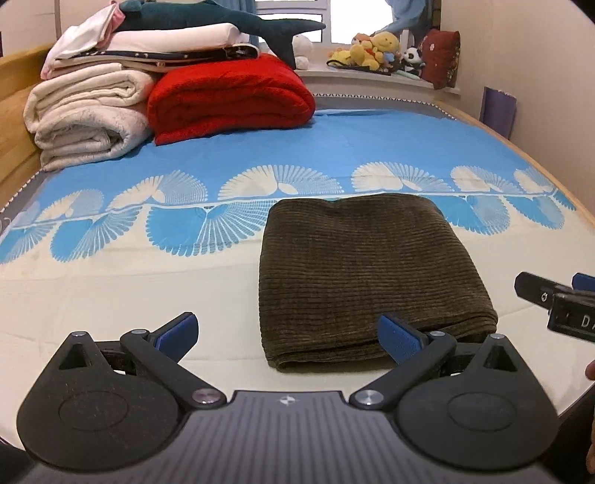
(1) Checking: how far is the spot at [394, 139] from my camera right now, in m? Return JSON.
Solution: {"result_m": 0.864}
(2) How far does the spot at [359, 174] lie from the point of view of this shot, in m? Return JSON.
Solution: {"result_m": 0.672}
(3) How far back from the lens is the spot at [454, 302], in m? Return JSON.
Solution: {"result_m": 0.329}
(4) From where the camera stands, is the spot at [250, 251] or the spot at [479, 97] closer? Return JSON.
Solution: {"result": "spot at [250, 251]"}
